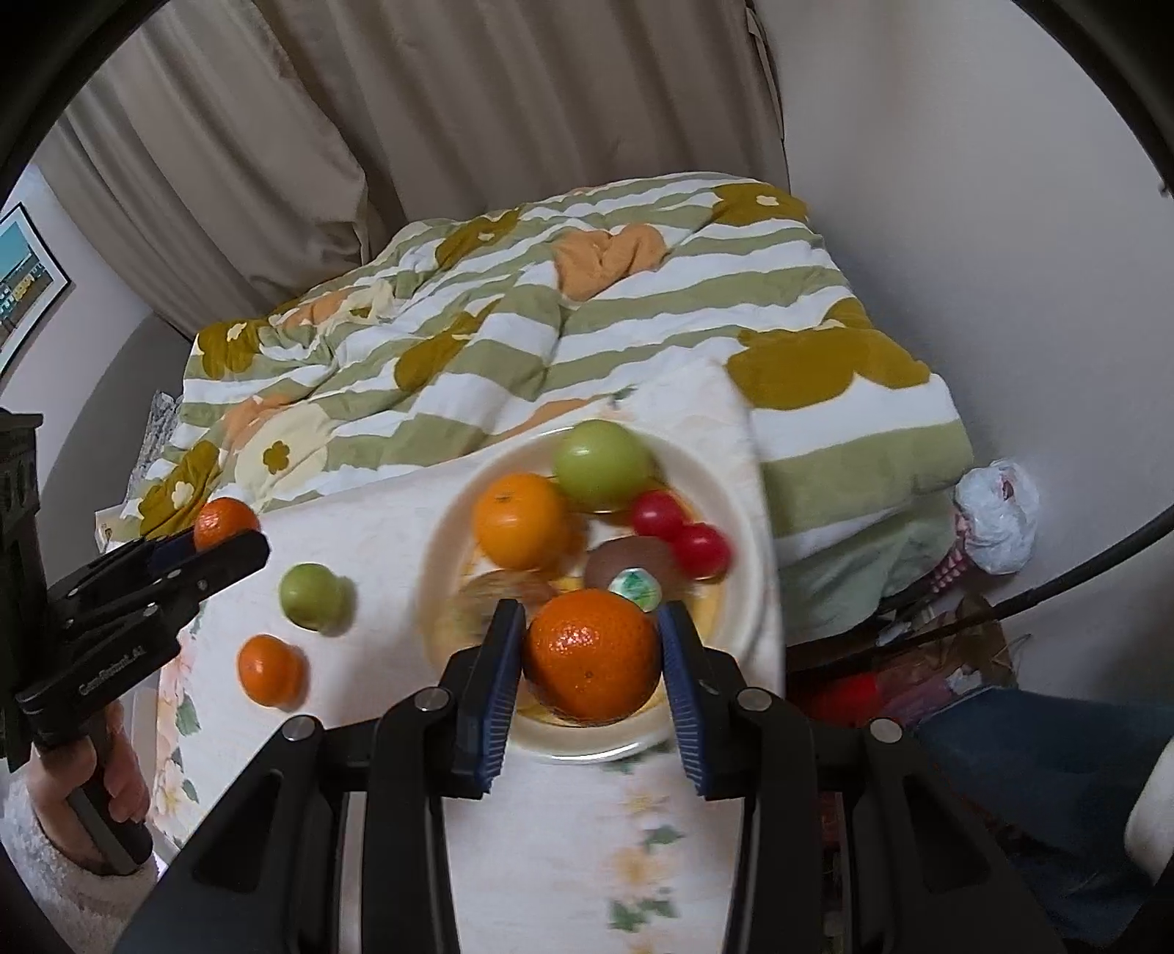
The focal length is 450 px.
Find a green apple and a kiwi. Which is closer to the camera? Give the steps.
Green apple: pixel (603, 464), depth ~ 23.9 cm
Kiwi: pixel (629, 563), depth ~ 21.4 cm
Compare the depths: 21.4 < 23.9
Answer: kiwi
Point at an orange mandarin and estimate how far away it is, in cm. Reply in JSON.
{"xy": [268, 667], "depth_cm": 25.5}
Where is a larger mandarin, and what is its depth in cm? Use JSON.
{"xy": [591, 654], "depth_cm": 10.2}
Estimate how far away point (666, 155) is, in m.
0.988
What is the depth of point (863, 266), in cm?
71.7
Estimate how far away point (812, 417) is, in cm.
39.5
